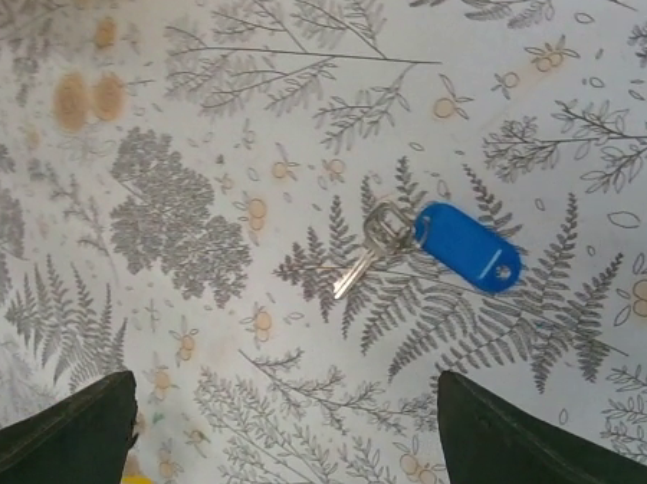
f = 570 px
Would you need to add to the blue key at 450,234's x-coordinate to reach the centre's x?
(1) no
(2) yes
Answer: 1
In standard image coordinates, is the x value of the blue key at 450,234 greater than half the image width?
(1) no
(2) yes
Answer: 2
